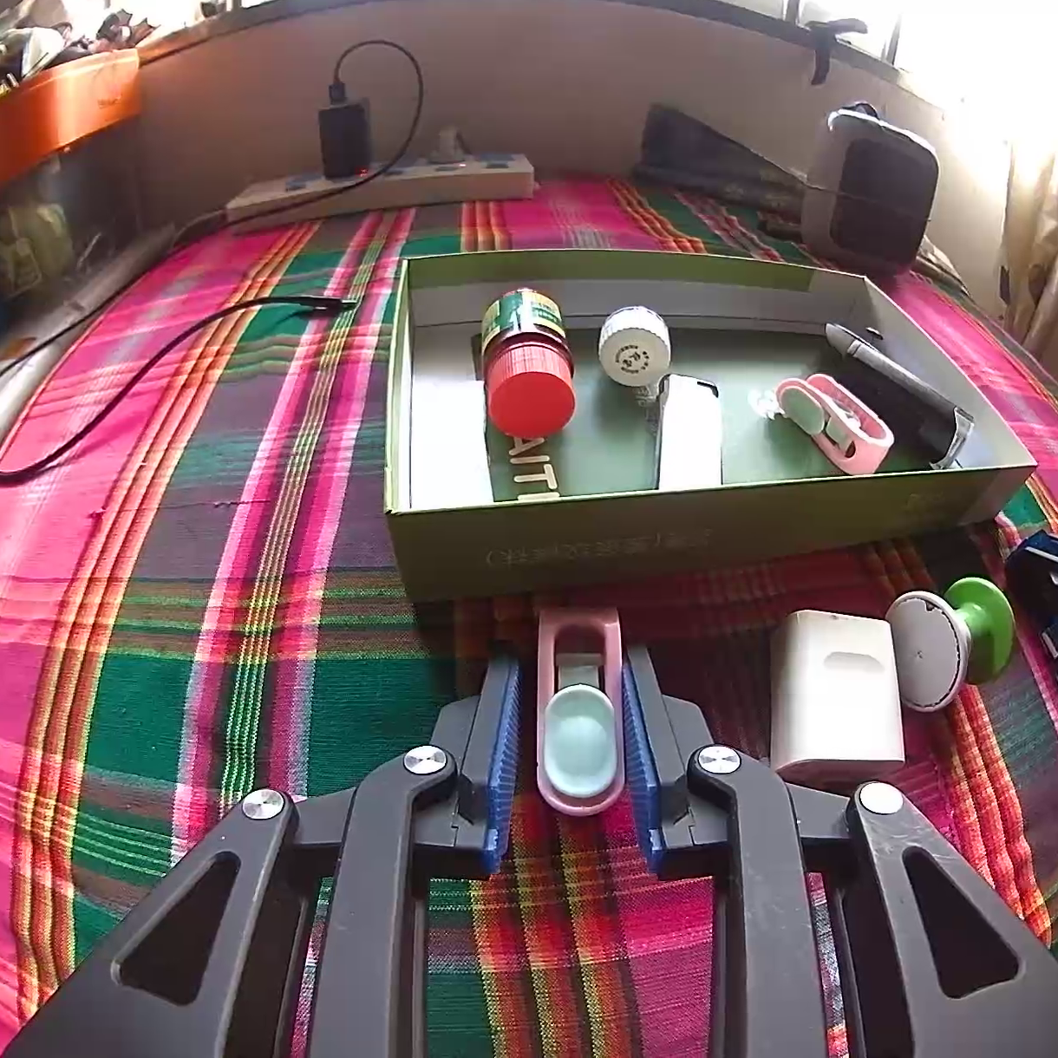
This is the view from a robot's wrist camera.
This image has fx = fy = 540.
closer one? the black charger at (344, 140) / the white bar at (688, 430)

white bar

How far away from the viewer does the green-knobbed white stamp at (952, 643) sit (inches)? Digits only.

4

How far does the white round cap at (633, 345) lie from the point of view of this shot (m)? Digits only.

0.19

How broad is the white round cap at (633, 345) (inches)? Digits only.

1

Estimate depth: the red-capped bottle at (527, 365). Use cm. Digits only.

16

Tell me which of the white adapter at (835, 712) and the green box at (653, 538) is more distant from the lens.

green box

